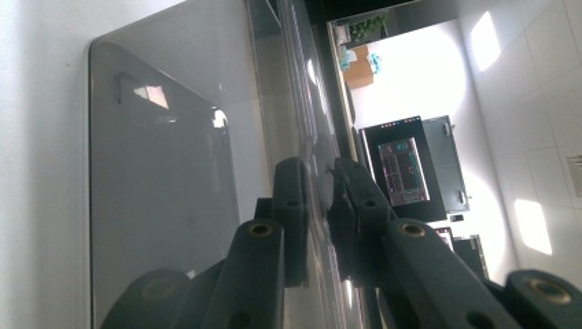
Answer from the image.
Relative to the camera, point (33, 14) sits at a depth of 0.14m.
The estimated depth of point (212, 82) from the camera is 0.25m.
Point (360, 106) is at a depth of 4.09m.
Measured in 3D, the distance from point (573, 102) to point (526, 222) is 1.52m.
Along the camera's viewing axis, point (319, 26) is 1.17m out.
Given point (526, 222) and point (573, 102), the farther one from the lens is point (526, 222).
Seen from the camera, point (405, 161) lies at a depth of 1.70m.
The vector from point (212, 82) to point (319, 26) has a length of 1.05m.
